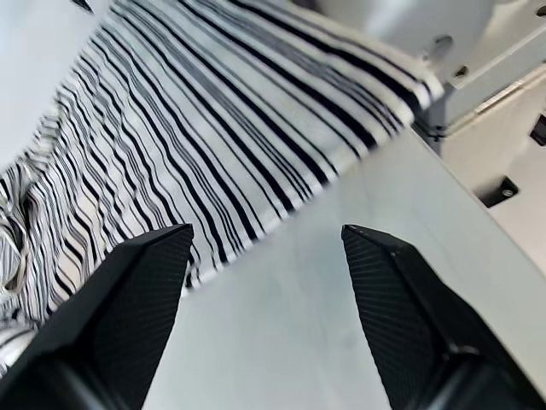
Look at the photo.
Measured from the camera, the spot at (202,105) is eighteen centimetres away.
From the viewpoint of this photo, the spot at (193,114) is eighteen centimetres away.
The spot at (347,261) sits nine centimetres from the camera.
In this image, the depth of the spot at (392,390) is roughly seven centimetres.
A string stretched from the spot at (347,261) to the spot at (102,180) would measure twenty-four centimetres.
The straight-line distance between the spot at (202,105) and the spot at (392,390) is nineteen centimetres.
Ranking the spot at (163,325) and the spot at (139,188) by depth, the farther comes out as the spot at (139,188).
